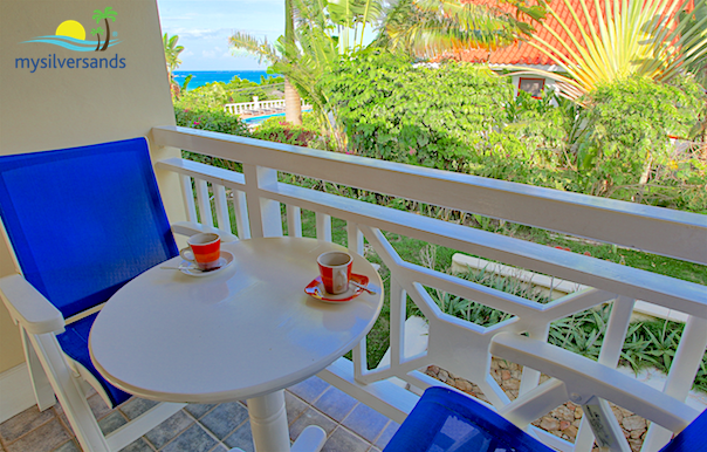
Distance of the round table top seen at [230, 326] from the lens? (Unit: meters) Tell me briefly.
About 1.00 metres.
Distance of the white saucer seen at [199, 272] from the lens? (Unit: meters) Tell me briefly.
About 1.18 metres.
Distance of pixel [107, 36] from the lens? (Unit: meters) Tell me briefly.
About 1.74 metres.
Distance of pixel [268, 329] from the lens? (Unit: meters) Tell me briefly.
About 0.98 metres.
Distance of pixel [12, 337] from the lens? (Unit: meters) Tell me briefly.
About 1.69 metres.
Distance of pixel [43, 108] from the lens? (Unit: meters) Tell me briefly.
About 1.62 metres.
